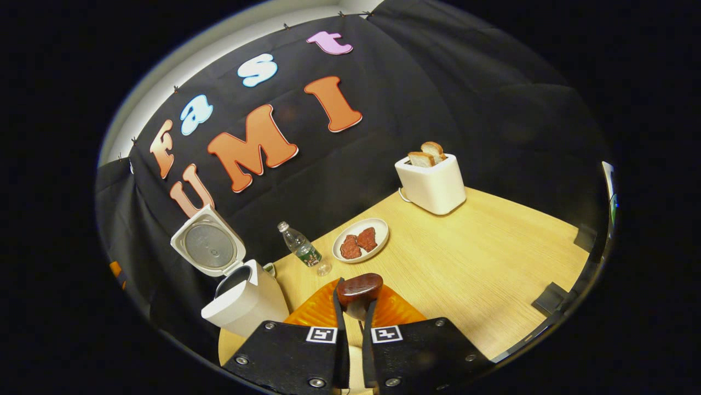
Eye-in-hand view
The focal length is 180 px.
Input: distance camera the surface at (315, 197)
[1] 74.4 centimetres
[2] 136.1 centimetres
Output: 1
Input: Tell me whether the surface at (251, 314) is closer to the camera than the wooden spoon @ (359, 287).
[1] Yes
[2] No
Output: 2
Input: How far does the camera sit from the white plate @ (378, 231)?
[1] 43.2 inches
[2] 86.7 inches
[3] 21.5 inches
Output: 3
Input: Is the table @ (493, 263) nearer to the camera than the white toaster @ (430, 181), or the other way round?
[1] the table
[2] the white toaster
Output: 1
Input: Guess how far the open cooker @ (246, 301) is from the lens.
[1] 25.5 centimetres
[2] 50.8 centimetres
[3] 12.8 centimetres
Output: 1
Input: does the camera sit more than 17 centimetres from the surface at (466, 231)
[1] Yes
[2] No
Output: 1
